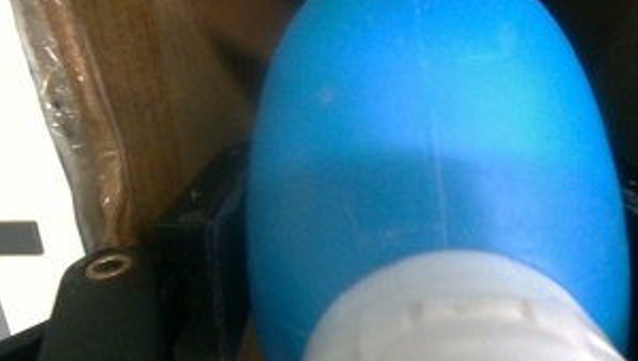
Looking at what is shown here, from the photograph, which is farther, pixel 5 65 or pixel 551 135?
pixel 5 65

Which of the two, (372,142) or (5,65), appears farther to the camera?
(5,65)

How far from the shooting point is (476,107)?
0.07 metres

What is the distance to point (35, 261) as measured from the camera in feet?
0.97

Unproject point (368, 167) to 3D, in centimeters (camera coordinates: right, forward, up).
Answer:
(0.7, 6.8, 0.2)

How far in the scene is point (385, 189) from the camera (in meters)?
0.07

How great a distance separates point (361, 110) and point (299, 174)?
0.01 meters

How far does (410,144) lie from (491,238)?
1.8 cm

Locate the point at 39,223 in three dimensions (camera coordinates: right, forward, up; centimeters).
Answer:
(-16.1, 28.7, -2.4)

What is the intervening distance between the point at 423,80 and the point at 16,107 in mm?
265

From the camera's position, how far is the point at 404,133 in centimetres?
6.7

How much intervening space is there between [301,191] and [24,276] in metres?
0.29

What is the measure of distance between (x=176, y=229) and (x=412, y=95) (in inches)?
1.63

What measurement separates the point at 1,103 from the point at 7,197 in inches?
2.18

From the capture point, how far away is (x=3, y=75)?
0.26 m

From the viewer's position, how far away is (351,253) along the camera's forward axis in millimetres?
68

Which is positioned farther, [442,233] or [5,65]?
[5,65]

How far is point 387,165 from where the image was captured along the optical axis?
0.07 meters

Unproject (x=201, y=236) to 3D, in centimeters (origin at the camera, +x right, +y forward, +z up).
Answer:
(-1.8, 7.4, -0.8)

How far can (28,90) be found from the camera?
10.16 inches

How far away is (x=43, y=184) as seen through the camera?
0.28 metres
